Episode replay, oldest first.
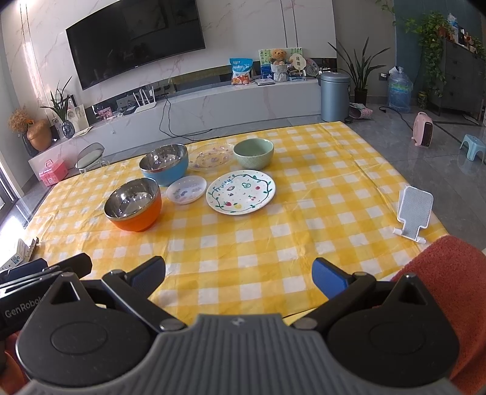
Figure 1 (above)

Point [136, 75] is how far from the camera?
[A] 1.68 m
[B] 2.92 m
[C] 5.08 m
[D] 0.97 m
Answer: A
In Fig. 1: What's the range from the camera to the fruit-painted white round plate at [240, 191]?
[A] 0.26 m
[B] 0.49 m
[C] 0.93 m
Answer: B
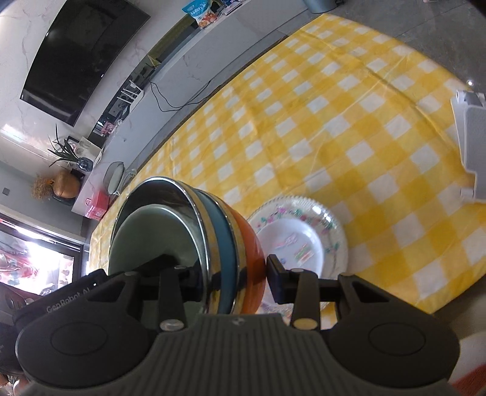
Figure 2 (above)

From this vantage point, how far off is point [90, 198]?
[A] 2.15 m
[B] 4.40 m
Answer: A
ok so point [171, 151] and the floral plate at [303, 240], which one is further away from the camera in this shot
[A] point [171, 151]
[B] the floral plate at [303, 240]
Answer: A
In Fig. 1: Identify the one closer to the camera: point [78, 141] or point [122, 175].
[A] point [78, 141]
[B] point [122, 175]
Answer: B
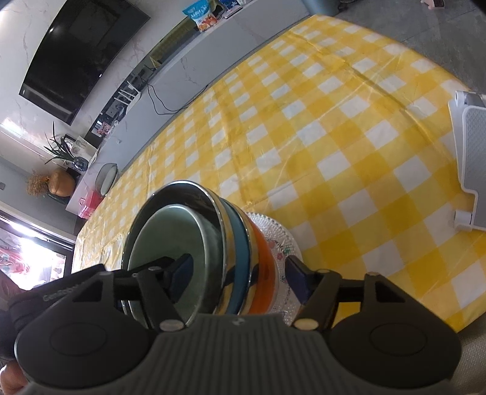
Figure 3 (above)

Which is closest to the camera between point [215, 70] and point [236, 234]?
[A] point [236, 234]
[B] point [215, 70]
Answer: A
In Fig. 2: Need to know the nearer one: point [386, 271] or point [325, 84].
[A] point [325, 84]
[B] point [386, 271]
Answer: B
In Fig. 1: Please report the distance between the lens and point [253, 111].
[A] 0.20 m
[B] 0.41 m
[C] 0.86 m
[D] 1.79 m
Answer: D
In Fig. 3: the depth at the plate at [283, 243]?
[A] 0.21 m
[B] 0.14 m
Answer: A
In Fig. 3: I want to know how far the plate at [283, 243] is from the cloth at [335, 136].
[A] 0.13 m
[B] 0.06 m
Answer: A
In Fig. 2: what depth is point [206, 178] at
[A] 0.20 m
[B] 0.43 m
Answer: B
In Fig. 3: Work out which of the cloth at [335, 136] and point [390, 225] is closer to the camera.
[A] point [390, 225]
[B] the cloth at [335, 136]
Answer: A
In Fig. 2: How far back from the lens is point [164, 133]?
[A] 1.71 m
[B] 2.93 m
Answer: A
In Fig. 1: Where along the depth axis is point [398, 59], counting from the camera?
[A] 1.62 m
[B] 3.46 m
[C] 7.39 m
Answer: A
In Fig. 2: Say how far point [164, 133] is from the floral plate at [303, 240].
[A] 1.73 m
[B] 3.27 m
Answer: A
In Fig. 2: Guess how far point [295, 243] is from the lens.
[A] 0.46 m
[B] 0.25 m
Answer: B
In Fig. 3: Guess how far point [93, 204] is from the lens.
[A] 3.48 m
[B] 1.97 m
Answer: B
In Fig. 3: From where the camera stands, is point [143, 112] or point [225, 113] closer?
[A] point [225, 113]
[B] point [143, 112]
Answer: A
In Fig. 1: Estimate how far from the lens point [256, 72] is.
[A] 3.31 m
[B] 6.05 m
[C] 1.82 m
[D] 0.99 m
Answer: C
